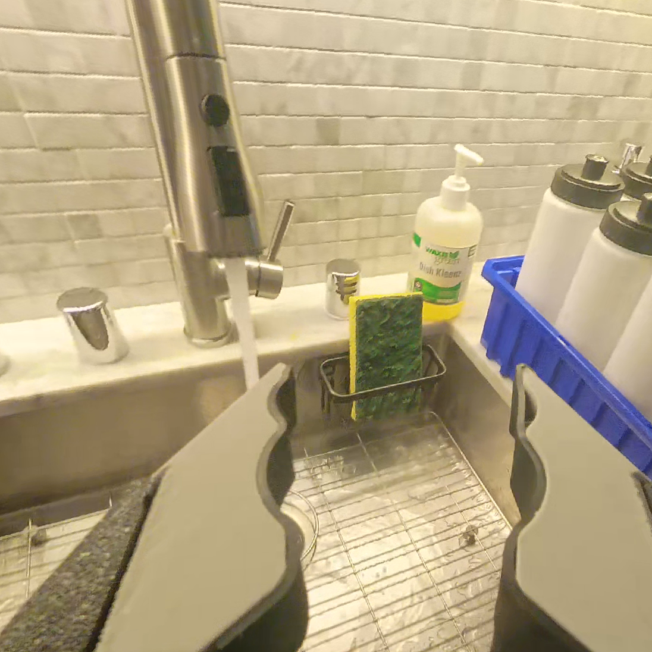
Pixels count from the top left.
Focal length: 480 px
depth to the surface at (567, 423) ... 9.9cm
the surface at (626, 357) observed depth ... 36.4cm
camera-to-surface at (435, 151) distance ... 62.0cm
farther one between the surface at (392, 275) and the surface at (115, 551) ... the surface at (392, 275)
the surface at (643, 379) distance from lens ... 35.2cm
